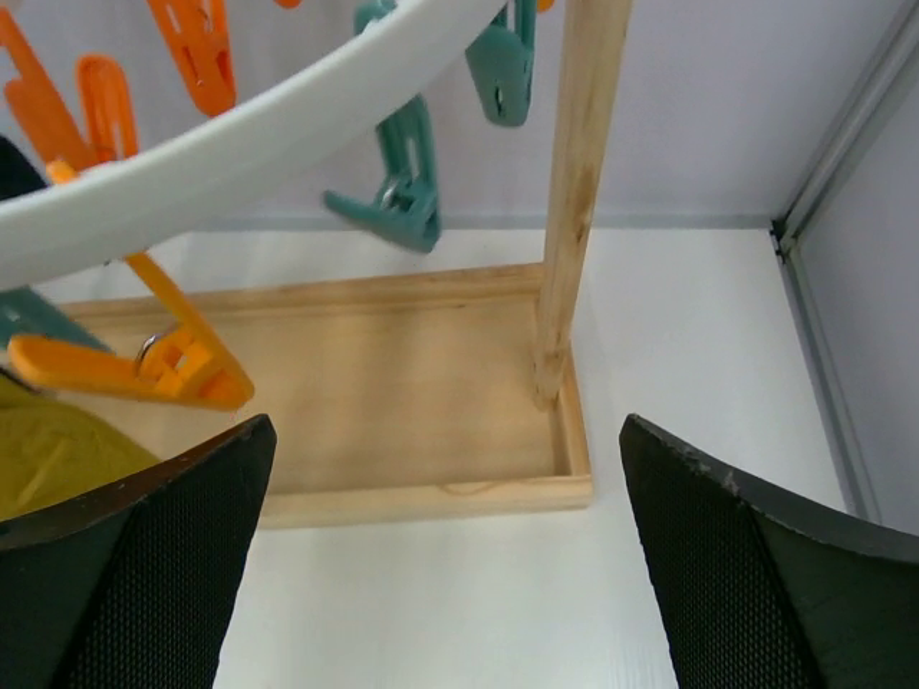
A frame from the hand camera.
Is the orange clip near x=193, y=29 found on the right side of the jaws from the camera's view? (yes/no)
No.

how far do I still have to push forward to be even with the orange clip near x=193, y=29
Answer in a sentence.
Depth-wise, along the approach, the orange clip near x=193, y=29 lies in front of the fingers by 122 millimeters.

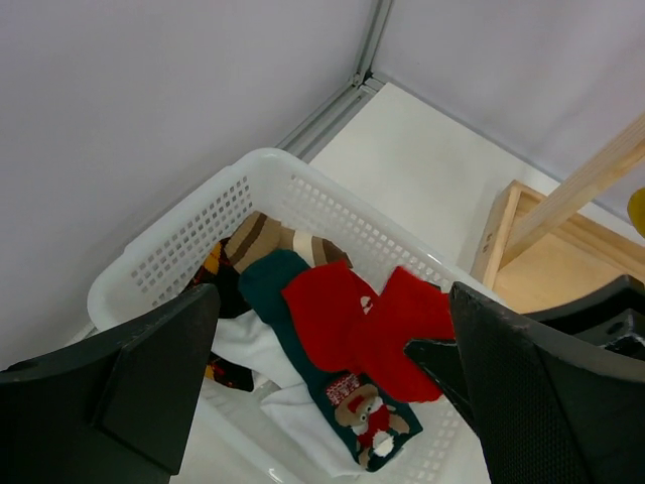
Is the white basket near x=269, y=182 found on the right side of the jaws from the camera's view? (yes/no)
No.

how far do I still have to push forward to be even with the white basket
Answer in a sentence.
Depth-wise, along the approach, the white basket lies in front of the fingers by 274 millimeters.

